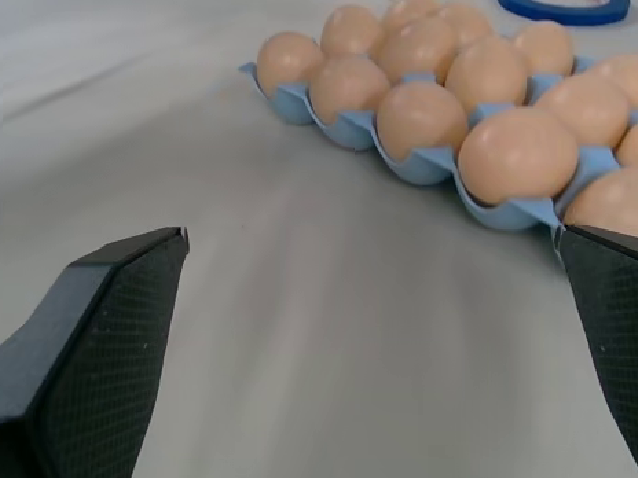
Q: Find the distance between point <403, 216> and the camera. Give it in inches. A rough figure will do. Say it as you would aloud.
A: Ten inches
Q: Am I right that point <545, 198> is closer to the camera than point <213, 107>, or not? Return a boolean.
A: True
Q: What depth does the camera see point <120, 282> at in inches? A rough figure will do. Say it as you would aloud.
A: Three inches
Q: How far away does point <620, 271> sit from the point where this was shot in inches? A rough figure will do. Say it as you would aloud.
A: Three inches
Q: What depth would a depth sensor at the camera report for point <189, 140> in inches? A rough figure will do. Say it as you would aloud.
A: Twelve inches
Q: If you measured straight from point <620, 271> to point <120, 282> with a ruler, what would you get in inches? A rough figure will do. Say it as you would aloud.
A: Three inches
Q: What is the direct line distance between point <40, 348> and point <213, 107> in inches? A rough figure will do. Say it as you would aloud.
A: Twelve inches
